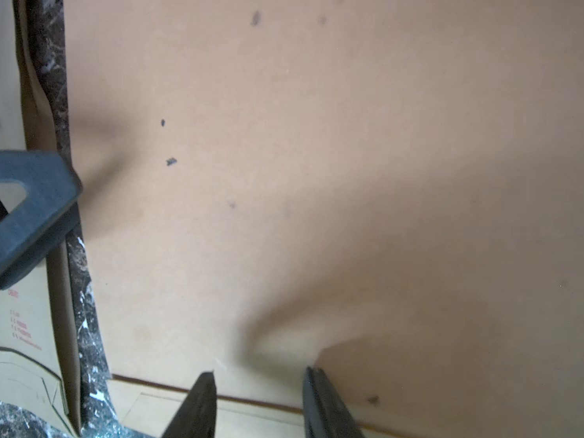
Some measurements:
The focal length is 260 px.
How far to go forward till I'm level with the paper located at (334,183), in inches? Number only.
0.8
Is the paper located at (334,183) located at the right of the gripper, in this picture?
Yes
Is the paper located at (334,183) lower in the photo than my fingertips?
No
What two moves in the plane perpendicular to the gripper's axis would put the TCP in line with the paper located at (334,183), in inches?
0.9 to the right; 2.5 up
